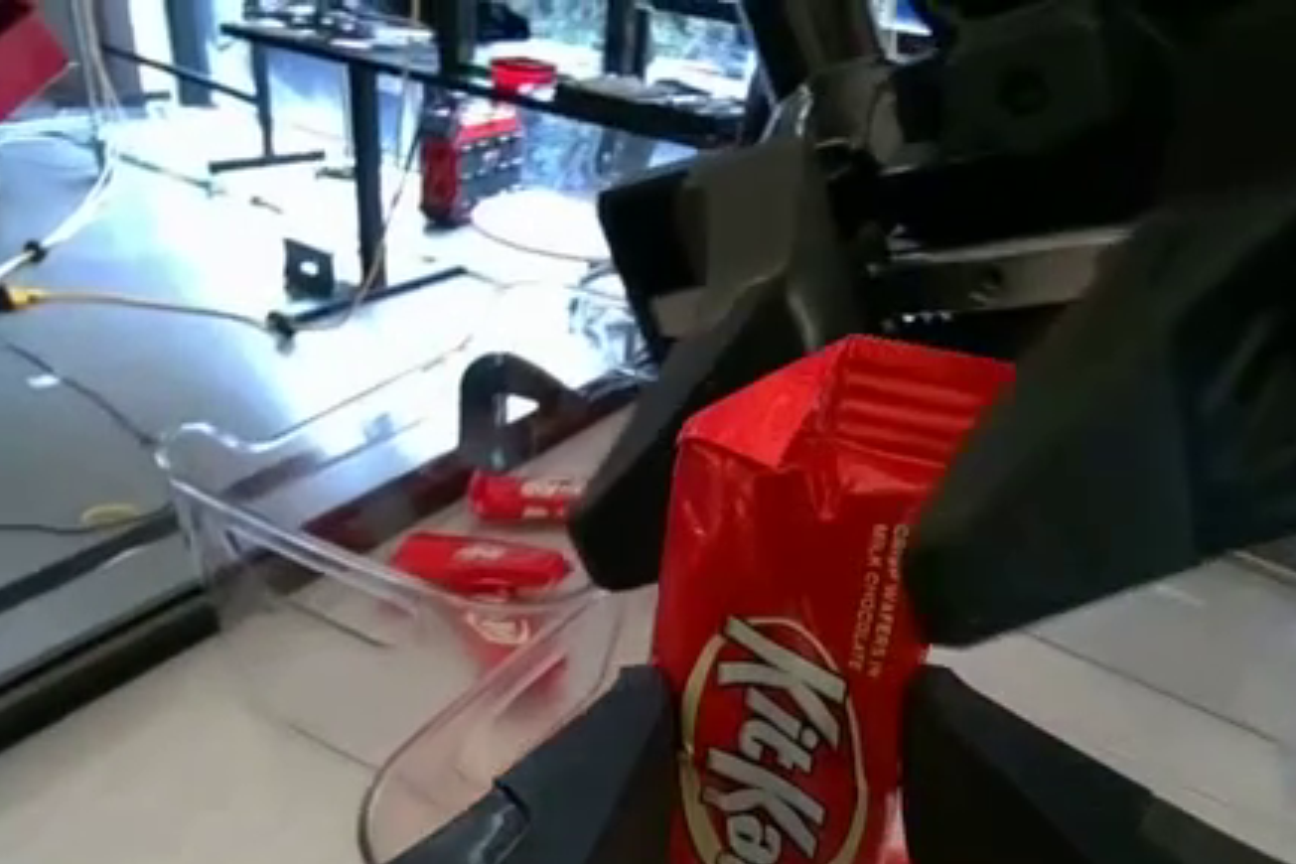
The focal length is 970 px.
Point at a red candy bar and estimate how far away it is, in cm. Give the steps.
Position in the image: (469, 564)
Edges: (391, 559), (569, 574)
Size in the image = √((569 − 391)² + (574 − 559)²) = 179 px
Real size ≈ 8.0 cm
Depth = focal length × real size ÷ size in the image = 970 × 8.0 ÷ 179 = 43.4 cm
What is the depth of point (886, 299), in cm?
16.4
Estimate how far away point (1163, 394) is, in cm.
9.6
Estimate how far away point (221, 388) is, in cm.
242.0
